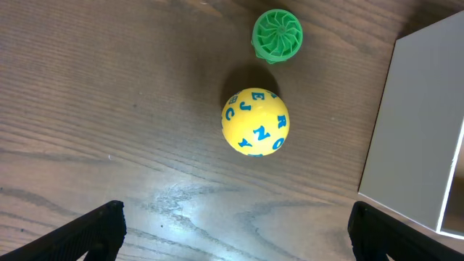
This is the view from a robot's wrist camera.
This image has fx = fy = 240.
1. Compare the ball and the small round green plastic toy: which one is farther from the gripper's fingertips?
small round green plastic toy
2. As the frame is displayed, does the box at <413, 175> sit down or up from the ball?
down
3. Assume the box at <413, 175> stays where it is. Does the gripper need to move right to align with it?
yes
